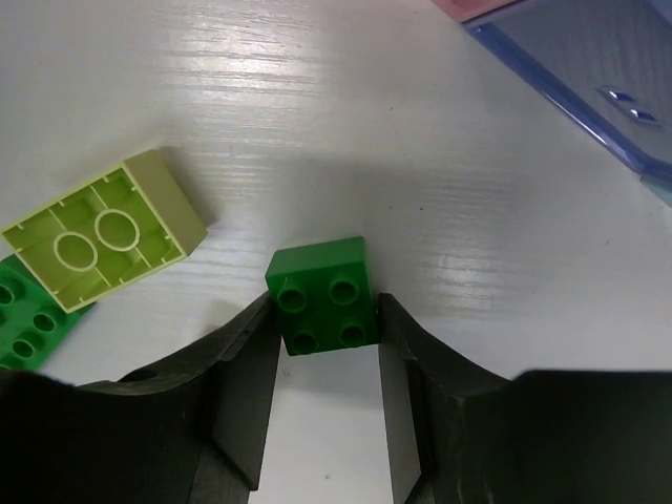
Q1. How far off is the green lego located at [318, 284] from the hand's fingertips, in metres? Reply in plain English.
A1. approx 0.024 meters

